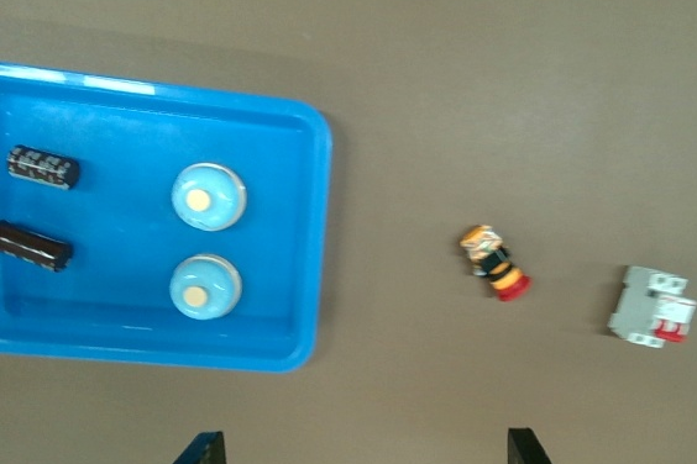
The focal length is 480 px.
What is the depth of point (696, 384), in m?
0.559
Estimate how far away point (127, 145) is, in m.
0.449
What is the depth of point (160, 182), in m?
0.459
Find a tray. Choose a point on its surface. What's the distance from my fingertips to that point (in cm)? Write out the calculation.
Where the fingertips would meet: at (366, 438), depth ≈ 16.4 cm
Tray: at (132, 132), depth ≈ 44.7 cm
Ahead = object depth − fingertip depth = 44.7 − 16.4 = 28.3 cm
Right of the fingertips ≈ -23.9 cm
Down from the fingertips ≈ -18.5 cm
Distance = √(ahead² + right² + down²) = √(28.3² + (-23.9)² + (-18.5)²) = 41.4 cm
